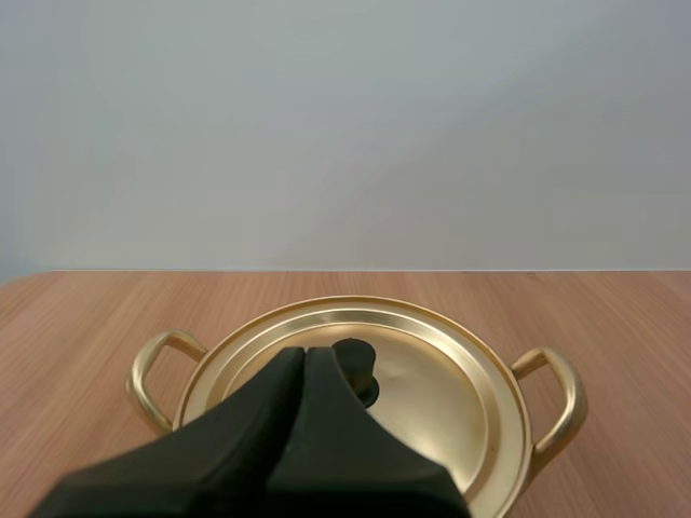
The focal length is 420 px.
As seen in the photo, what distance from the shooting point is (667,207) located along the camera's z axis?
41.7 cm

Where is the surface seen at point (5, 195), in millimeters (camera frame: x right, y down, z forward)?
(-333, -60, 399)

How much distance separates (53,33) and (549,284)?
19.33 inches

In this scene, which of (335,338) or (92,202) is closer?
(335,338)

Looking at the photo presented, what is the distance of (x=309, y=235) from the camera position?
1.397ft

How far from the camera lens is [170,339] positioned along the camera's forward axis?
230 mm

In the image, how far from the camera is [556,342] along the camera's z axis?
1.139 ft

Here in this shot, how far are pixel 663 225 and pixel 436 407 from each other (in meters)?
0.366

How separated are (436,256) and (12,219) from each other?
0.427 metres

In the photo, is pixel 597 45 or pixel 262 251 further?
pixel 262 251

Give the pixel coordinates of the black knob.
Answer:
[358, 368]

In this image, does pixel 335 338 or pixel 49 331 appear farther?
pixel 49 331

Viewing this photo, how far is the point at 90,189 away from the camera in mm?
397

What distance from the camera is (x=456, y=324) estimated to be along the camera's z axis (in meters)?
0.250

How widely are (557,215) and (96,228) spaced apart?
1.518ft

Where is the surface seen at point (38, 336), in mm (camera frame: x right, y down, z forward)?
(-265, 66, 350)

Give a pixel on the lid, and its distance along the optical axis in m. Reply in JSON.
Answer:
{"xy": [432, 378], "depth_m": 0.230}

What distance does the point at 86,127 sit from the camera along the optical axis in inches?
14.44

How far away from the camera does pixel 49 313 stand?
37.7 cm
